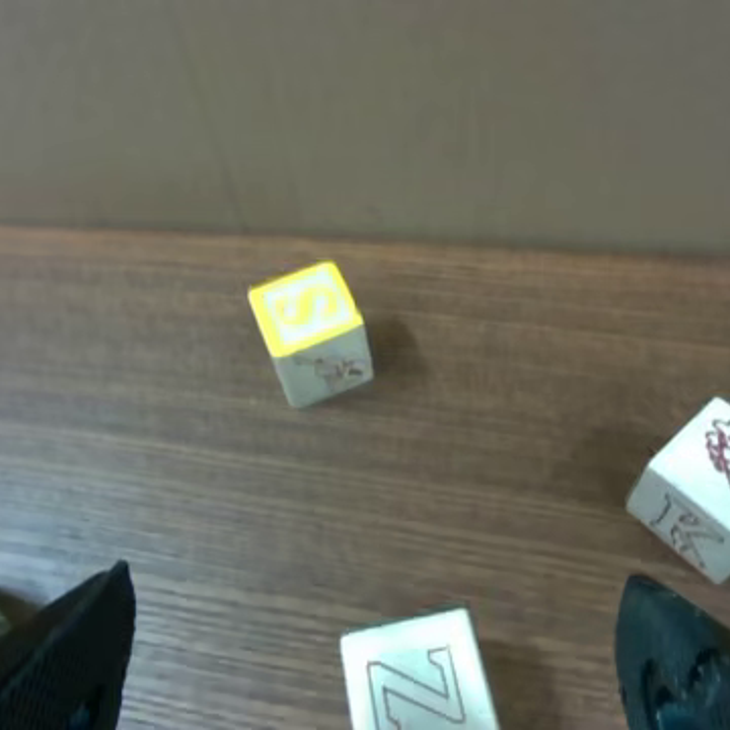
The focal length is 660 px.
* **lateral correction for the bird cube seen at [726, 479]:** right
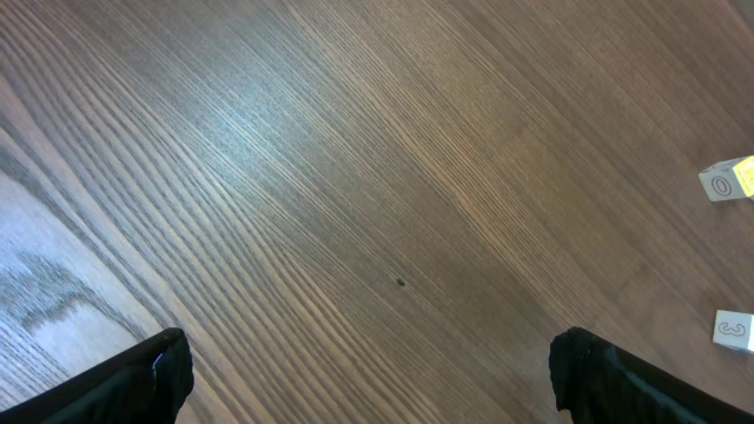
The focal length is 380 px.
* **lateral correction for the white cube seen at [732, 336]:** right
